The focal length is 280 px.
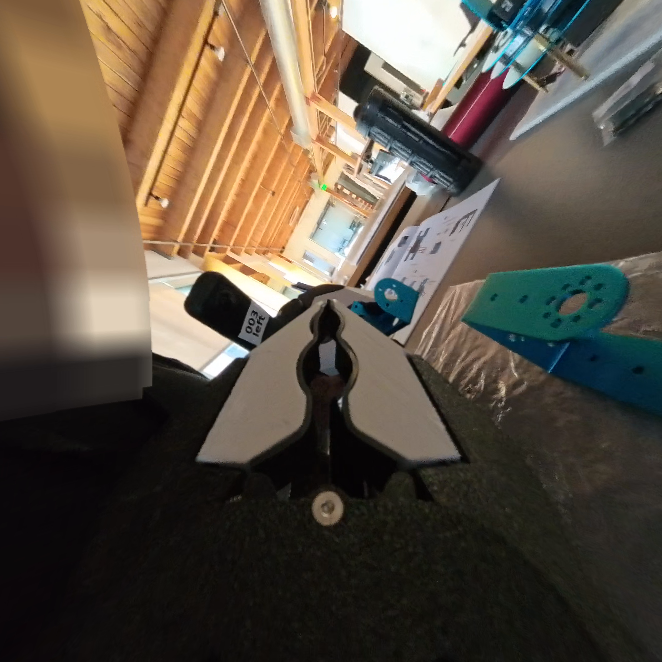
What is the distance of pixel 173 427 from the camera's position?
0.07 metres

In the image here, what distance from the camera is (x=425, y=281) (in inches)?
14.09

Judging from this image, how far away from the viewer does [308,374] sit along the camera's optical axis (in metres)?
0.10

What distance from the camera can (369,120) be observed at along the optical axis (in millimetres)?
383

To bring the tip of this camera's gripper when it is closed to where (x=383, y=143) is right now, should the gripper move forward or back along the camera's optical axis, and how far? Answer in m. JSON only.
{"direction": "forward", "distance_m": 0.245}

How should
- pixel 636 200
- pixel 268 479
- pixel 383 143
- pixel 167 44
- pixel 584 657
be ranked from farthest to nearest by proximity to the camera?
pixel 167 44 > pixel 383 143 > pixel 636 200 > pixel 268 479 > pixel 584 657

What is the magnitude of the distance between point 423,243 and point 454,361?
28.4 centimetres

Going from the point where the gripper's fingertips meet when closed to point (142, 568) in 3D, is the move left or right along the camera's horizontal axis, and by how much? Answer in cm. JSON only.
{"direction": "left", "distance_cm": 2.9}

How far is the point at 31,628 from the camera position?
0.15 m

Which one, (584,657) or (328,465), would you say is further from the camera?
(328,465)

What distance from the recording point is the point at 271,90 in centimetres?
474.1

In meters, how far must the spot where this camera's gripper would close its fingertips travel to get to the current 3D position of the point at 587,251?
0.15

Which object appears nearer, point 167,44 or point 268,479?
point 268,479

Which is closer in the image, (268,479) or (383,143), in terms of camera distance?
(268,479)

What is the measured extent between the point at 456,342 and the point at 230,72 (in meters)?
5.27

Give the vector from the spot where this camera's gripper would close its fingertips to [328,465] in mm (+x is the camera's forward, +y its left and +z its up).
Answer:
(121, 2, -147)

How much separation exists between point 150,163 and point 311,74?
3655mm

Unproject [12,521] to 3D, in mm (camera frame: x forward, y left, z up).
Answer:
(171, 196, -117)

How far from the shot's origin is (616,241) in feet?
0.47

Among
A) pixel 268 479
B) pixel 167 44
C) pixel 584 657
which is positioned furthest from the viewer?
pixel 167 44

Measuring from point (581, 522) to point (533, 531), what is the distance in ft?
0.25

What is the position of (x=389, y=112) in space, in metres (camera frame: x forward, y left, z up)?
(0.373, -0.079, 0.292)

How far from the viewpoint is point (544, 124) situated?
279mm

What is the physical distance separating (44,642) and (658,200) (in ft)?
0.80

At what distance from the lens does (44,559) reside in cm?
16.7

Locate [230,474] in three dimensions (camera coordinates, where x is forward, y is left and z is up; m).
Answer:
(0.061, 0.022, -0.032)

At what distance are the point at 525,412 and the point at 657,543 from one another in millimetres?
63
